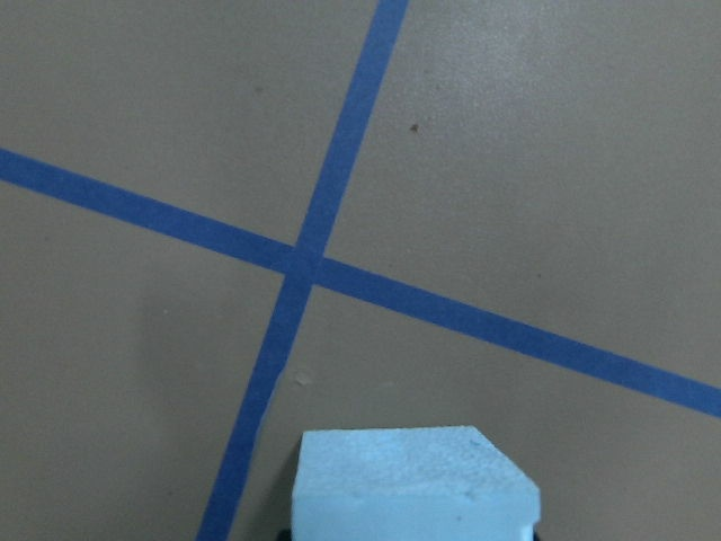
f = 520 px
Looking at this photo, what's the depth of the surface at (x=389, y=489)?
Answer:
12.4 centimetres
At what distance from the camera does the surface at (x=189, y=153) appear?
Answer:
17.6 centimetres
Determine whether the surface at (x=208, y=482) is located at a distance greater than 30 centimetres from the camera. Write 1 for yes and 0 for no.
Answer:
0
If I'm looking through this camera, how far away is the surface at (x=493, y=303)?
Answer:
18.2 centimetres
